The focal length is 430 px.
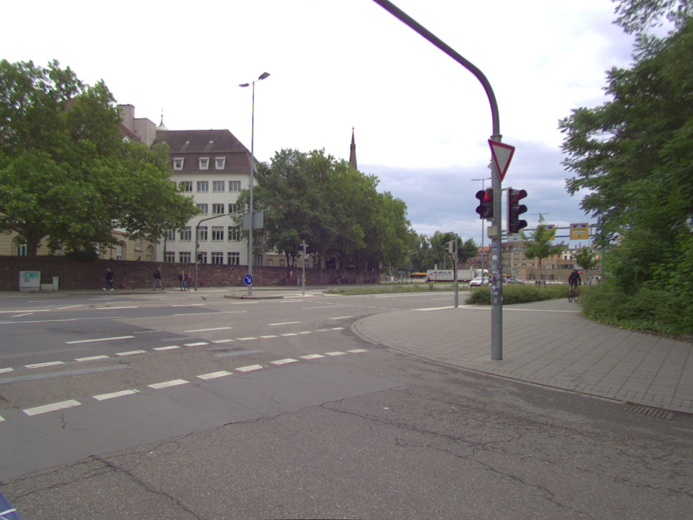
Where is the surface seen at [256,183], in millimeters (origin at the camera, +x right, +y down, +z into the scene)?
(-11428, -9477, 53967)

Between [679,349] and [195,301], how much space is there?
16383 mm

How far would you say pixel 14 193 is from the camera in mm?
23615

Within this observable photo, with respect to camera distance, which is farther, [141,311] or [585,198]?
[585,198]

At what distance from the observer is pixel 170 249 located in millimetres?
58607

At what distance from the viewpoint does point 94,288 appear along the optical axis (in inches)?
1244

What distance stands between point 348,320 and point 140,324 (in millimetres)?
5996

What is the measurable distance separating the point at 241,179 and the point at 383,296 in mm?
39003

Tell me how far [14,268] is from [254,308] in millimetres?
21808

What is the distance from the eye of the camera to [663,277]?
13.1 metres

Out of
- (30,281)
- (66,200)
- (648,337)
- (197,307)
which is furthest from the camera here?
(30,281)

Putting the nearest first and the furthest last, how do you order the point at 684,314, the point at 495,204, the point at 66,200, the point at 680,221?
the point at 495,204 < the point at 684,314 < the point at 680,221 < the point at 66,200

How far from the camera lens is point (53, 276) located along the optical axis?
29.4m

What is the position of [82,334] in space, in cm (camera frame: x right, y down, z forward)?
(-561, 153, 878)

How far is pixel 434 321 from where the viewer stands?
12922mm

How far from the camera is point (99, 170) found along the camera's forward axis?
27.7 meters

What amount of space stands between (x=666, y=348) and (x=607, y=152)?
16.6m

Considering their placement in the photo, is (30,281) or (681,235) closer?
(681,235)

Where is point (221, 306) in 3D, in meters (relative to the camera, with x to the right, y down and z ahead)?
(-4.99, 1.81, 16.95)

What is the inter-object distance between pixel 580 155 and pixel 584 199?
220 cm

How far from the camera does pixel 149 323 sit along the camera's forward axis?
11.3 meters

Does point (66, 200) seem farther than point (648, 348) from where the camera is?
Yes

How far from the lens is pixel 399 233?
255ft
